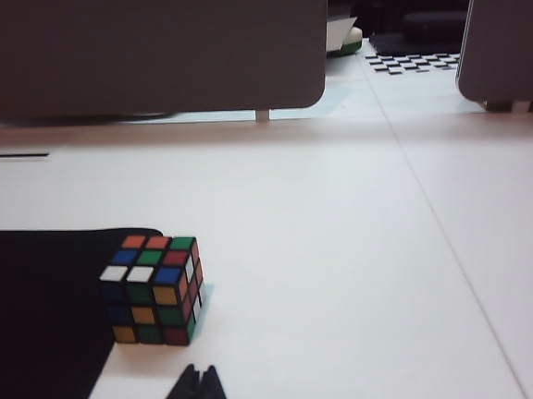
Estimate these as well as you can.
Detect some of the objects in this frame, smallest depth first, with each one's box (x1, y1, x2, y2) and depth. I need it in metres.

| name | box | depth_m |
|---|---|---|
| rubik's cube | [100, 236, 205, 345] | 0.281 |
| black and white checkerboard | [366, 54, 460, 75] | 0.998 |
| black mat | [369, 33, 461, 56] | 1.123 |

